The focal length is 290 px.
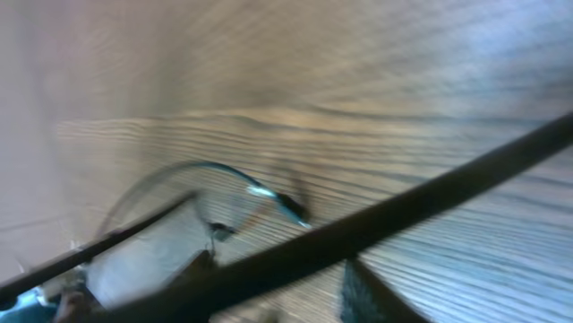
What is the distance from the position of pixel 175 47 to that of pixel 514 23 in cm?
24.9

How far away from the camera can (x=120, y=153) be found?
40.7cm

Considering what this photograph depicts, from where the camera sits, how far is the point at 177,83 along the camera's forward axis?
10.80 inches

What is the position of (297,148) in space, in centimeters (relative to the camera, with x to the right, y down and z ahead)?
(0.9, -0.8, 19.3)

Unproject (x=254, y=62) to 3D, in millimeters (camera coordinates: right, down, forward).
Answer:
(-21, -68, 204)

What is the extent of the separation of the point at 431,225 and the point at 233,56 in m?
0.173

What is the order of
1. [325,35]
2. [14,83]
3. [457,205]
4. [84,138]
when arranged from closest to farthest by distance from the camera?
[457,205] < [325,35] < [84,138] < [14,83]

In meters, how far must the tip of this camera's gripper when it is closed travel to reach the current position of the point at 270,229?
0.132

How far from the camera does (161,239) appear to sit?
0.367 m

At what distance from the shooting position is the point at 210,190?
271 millimetres

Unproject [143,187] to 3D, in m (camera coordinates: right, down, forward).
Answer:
(-0.181, 0.036, 0.374)

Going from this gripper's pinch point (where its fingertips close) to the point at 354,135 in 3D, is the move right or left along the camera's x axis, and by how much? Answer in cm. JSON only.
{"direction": "right", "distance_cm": 4.0}

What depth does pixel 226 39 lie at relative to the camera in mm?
219

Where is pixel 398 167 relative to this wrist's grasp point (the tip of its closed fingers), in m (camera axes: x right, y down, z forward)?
(0.060, -0.031, 0.056)

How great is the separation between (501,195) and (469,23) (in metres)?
0.073

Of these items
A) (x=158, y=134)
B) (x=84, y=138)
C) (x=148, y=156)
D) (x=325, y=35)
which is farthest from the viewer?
(x=84, y=138)

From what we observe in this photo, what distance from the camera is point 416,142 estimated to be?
142 mm

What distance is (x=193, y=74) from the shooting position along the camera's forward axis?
25.4 cm

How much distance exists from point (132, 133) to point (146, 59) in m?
0.102

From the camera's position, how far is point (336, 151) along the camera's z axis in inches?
6.83

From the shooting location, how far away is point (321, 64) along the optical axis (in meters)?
0.169

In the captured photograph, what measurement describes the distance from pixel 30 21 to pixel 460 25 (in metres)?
0.815

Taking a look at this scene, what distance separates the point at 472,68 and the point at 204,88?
195mm

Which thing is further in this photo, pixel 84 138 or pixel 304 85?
pixel 84 138

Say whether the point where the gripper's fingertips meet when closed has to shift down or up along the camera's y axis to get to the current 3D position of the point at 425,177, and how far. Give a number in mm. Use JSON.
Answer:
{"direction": "up", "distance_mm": 26}

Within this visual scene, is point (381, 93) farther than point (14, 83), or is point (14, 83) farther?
point (14, 83)

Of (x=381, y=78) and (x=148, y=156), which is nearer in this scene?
(x=381, y=78)
